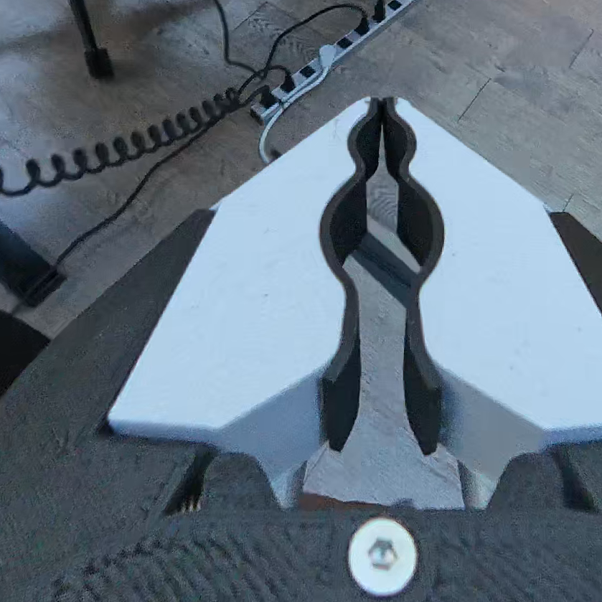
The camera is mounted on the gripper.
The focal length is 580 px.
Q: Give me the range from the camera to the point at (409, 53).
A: 1.338 metres
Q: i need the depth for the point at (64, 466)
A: 0.070 metres
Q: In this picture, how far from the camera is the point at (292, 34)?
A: 1.353 metres
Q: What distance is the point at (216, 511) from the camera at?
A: 0.061 metres
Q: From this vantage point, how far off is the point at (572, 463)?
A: 0.064 metres
